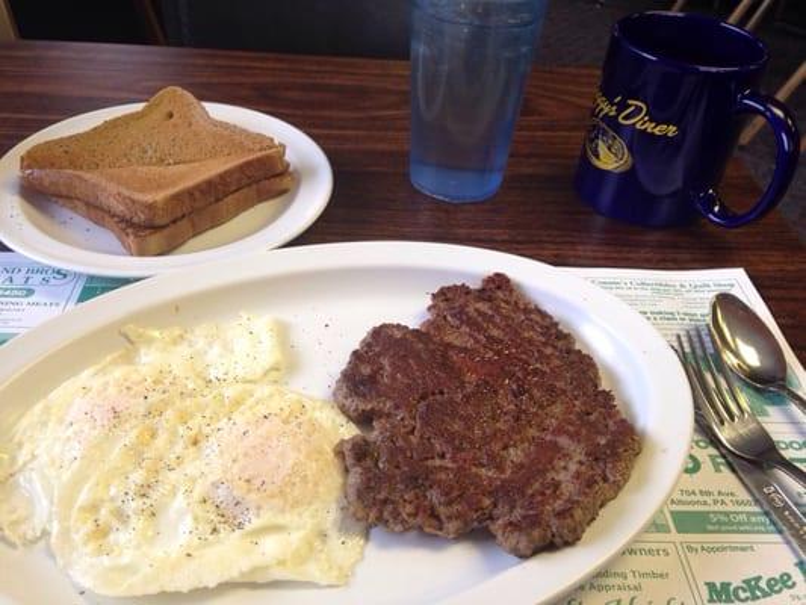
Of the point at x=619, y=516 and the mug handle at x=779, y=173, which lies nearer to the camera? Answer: point at x=619, y=516
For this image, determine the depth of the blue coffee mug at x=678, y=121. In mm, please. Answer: 483
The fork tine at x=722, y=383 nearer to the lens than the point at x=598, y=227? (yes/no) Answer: Yes.
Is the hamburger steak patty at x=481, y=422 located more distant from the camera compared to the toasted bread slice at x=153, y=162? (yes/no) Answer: No.
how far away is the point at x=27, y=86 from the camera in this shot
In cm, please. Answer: 59.9
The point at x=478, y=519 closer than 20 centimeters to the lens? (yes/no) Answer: No.
